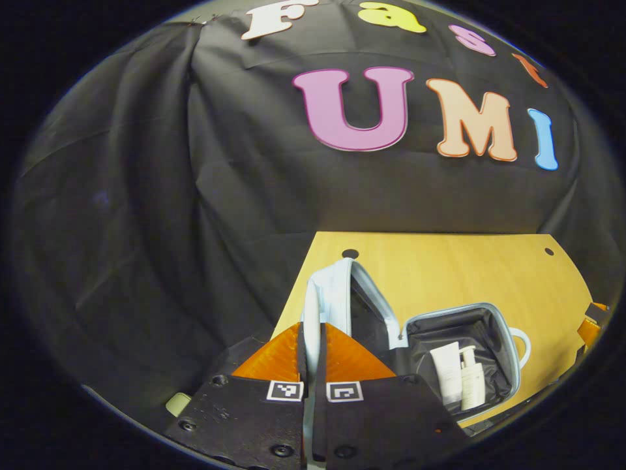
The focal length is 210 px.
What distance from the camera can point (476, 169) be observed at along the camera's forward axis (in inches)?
20.33

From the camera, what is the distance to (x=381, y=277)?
0.562 metres

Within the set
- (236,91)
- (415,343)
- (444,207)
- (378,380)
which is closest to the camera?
(378,380)

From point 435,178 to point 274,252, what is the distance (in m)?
0.710

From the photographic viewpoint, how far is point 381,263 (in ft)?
2.030

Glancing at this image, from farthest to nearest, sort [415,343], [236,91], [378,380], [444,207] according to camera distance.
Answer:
[444,207] > [236,91] > [415,343] > [378,380]

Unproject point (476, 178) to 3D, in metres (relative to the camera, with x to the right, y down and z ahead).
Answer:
(0.566, -0.226, 0.536)

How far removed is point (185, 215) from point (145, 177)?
8.29 inches

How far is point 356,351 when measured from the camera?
9.6 centimetres

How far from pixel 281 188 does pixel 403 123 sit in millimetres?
490

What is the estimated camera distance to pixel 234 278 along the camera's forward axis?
0.807 meters

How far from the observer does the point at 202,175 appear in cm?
64.7

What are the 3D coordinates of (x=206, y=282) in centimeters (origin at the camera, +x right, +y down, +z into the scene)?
(-40.6, 20.5, 70.1)

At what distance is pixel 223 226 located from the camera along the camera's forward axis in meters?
0.758

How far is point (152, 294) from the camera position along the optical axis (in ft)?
1.609

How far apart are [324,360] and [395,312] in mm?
432

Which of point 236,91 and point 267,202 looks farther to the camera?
point 267,202

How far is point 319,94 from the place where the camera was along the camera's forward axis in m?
0.483

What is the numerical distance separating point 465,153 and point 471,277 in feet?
1.470

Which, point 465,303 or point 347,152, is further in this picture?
point 347,152

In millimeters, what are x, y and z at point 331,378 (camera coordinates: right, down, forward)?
(8, 72, 72)

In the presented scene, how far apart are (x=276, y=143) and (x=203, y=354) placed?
96.3cm

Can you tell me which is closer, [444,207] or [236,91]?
[236,91]
